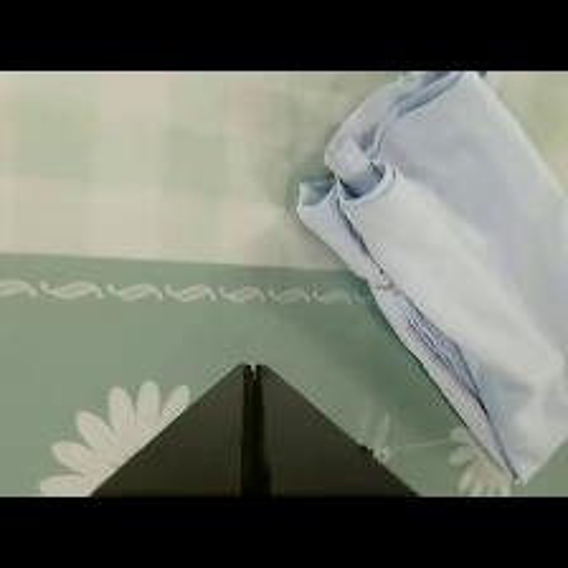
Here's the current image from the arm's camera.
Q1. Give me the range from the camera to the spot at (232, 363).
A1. ~14.7 inches

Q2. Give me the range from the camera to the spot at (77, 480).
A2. ~13.0 inches

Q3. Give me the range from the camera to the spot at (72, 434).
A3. ~12.9 inches

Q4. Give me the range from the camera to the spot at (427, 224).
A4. ~14.8 inches

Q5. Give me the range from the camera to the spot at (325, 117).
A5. ~15.7 inches

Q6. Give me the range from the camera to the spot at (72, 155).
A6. ~12.6 inches

